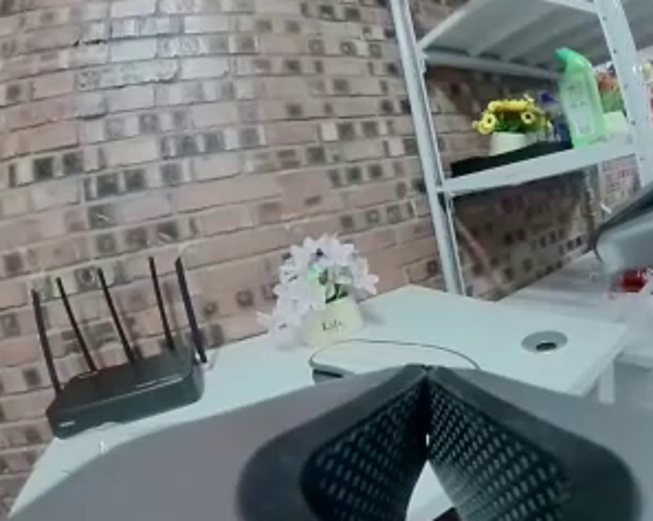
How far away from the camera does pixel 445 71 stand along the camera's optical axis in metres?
0.90

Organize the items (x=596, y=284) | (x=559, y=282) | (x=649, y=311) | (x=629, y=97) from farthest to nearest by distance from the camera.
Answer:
(x=559, y=282) → (x=596, y=284) → (x=649, y=311) → (x=629, y=97)

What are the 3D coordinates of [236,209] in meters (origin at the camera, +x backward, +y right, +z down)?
(-0.764, -0.206, -0.110)

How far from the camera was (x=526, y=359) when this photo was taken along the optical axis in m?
0.38

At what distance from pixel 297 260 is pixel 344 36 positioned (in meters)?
0.65

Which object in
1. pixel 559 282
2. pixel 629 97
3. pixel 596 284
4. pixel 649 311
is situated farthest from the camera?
pixel 559 282

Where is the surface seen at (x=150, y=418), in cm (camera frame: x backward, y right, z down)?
(-49.1, -27.2, 24.1)

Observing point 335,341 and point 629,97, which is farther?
point 335,341

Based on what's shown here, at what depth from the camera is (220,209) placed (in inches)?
29.69

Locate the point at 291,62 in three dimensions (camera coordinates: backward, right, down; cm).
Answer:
(-77.1, -11.2, -49.7)

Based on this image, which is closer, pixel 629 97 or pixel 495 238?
pixel 629 97

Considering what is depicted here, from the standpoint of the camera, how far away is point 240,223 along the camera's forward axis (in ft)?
2.52

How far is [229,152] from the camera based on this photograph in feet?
2.46

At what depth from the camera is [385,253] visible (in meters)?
0.88

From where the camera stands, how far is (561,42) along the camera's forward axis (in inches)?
30.25

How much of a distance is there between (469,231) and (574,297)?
38.3 cm

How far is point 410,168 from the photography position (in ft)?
2.91

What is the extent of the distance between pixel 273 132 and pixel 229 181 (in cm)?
15.6

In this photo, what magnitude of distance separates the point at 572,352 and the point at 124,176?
87.2 centimetres

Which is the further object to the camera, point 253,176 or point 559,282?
point 559,282

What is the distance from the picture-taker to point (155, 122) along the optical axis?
696 mm

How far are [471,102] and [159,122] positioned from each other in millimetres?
919

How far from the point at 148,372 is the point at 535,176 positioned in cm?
78.3
